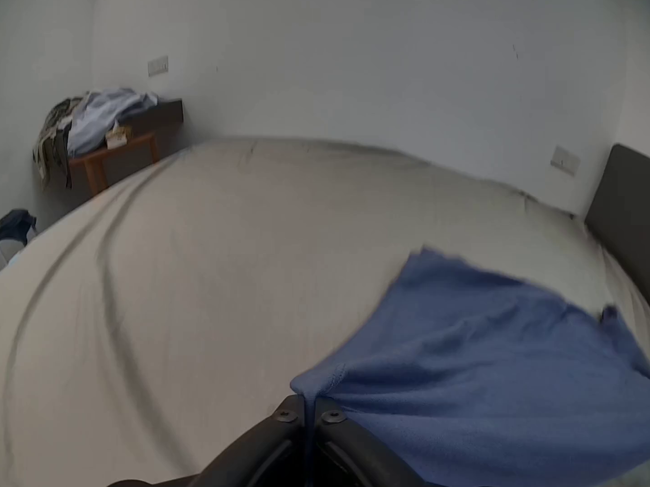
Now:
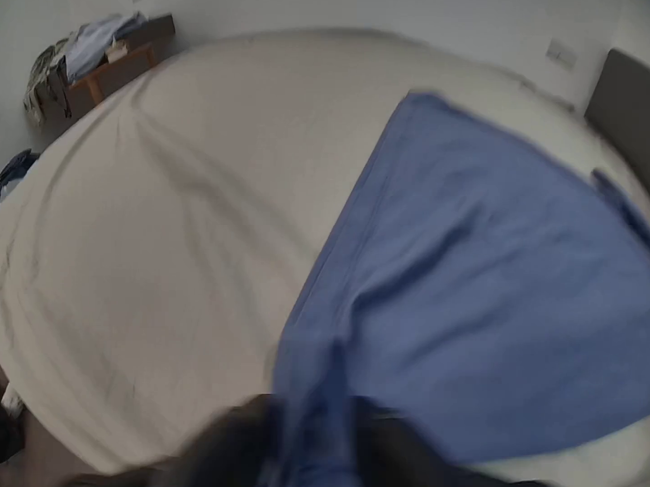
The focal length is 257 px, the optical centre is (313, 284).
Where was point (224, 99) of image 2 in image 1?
[189, 276]
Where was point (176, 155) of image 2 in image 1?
[124, 383]
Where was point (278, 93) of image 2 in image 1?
[249, 281]
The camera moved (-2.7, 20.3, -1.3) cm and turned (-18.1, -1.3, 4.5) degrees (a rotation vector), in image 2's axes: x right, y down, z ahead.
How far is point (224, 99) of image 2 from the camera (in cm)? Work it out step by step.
In image 1: (189, 276)
Lens distortion: too large to triangulate
Estimated depth ≈ 33.7 cm
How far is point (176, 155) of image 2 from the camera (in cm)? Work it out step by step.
In image 1: (124, 383)
Lens distortion: too large to triangulate
Estimated depth ≈ 25.4 cm
